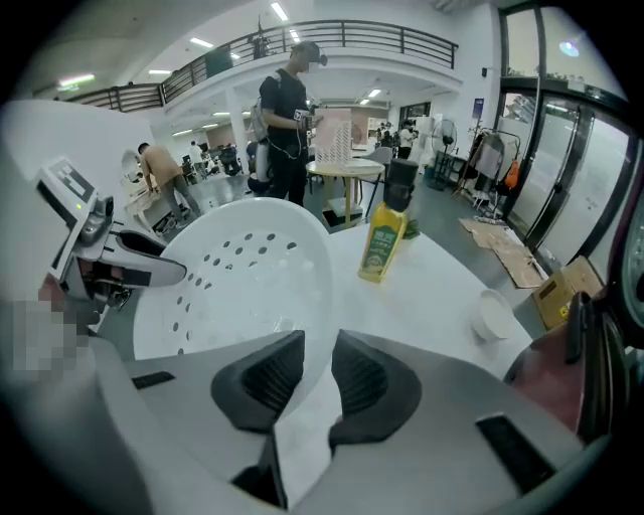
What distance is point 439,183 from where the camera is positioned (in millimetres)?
2701

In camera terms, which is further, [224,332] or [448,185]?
[448,185]

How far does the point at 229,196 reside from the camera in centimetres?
255.8

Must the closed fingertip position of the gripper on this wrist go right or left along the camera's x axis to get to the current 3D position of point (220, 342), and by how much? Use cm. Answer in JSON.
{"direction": "left", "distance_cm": 9.5}

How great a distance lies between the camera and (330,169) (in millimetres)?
899

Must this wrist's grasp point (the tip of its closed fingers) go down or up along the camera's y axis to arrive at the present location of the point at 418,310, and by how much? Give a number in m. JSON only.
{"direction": "down", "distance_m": 0.044}

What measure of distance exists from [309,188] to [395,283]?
2.513 meters

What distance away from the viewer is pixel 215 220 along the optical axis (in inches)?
6.33

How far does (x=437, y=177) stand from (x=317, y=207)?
120.20 inches

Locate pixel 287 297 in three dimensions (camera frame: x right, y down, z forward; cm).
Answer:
(-3.1, 4.1, 14.1)

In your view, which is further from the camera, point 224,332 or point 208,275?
point 208,275

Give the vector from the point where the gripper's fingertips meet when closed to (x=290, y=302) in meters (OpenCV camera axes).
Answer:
(-0.021, -0.008, 0.032)

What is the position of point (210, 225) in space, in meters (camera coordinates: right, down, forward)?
(-0.133, -0.035, 0.161)

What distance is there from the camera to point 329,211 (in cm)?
135.2

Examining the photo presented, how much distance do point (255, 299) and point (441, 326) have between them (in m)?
0.289

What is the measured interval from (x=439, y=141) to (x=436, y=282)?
4.128m

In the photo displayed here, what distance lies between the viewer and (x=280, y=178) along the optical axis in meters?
1.193

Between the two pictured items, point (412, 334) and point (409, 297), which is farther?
point (409, 297)

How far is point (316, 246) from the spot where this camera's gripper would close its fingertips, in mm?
67

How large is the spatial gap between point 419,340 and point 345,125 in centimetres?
116.8

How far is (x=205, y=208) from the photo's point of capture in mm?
2282

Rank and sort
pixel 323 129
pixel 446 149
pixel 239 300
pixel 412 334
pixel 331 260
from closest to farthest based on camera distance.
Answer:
pixel 331 260 < pixel 239 300 < pixel 412 334 < pixel 323 129 < pixel 446 149

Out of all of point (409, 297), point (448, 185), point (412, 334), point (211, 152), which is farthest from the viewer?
point (211, 152)

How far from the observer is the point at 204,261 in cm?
16.5

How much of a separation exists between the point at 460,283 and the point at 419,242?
0.140m

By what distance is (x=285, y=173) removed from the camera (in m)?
1.165

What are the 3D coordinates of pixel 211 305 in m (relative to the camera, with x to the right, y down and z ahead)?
(-0.121, 0.057, 0.146)
